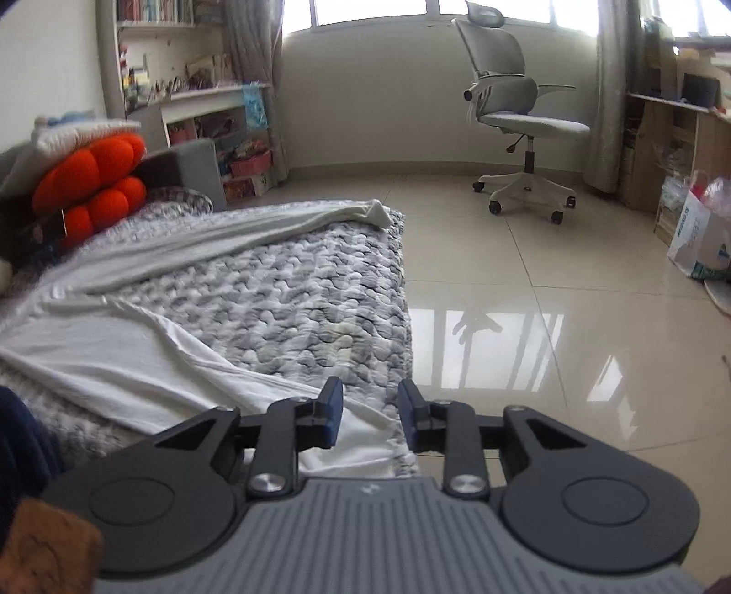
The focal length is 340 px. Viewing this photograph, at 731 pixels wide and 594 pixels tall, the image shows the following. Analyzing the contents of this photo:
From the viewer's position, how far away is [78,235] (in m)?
0.567

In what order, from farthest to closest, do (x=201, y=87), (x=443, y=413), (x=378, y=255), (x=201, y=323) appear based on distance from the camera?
(x=201, y=87), (x=378, y=255), (x=201, y=323), (x=443, y=413)

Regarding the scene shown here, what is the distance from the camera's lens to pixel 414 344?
0.807m

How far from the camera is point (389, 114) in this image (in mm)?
1873

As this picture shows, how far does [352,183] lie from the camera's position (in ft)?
6.563

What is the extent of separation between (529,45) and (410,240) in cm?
149.2

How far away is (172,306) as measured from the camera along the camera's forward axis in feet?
1.012

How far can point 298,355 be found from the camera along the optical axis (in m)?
0.240

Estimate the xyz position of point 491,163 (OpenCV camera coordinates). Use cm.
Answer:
(78.0, -87.7, 190.6)

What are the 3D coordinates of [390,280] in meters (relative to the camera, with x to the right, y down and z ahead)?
(0.025, -0.024, 0.357)

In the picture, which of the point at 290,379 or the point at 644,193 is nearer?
the point at 290,379

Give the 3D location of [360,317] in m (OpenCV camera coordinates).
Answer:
(-0.005, 0.012, 0.284)

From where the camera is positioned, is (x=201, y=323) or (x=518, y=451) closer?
(x=518, y=451)

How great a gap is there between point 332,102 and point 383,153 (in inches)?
18.79

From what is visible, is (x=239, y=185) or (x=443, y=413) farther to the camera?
(x=239, y=185)

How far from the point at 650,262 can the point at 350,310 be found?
1.374 metres

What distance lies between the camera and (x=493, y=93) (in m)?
1.257

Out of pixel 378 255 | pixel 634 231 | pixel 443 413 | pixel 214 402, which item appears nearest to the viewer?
pixel 443 413

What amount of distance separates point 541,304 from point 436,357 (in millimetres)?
373

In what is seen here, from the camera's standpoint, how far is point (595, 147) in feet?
4.968

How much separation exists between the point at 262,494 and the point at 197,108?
173.1 cm

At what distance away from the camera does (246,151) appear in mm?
1871

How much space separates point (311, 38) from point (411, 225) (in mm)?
1472
